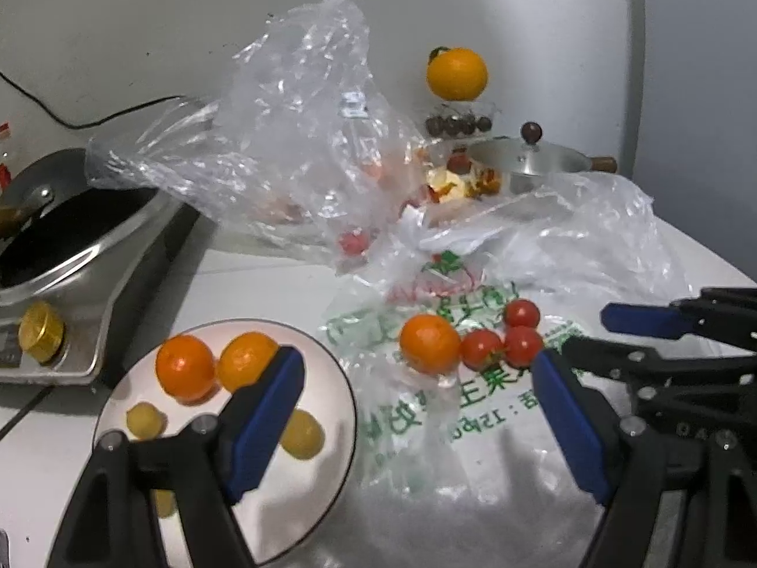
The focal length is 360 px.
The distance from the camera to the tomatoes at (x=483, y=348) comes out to 22.2 cm.
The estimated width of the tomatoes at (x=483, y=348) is 2.9 cm.
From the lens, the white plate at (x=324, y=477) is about 15.3 cm away.
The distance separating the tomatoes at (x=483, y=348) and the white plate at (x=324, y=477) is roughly 12.5 cm.
